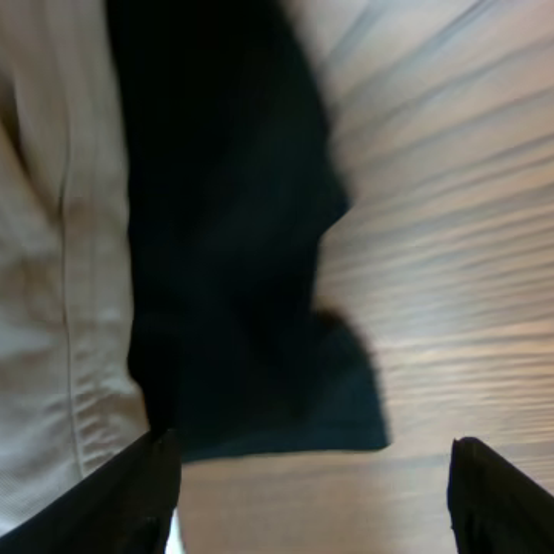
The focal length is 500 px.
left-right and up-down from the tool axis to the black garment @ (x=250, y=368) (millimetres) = 28 left and 50 down
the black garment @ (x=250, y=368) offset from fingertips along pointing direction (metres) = 0.10
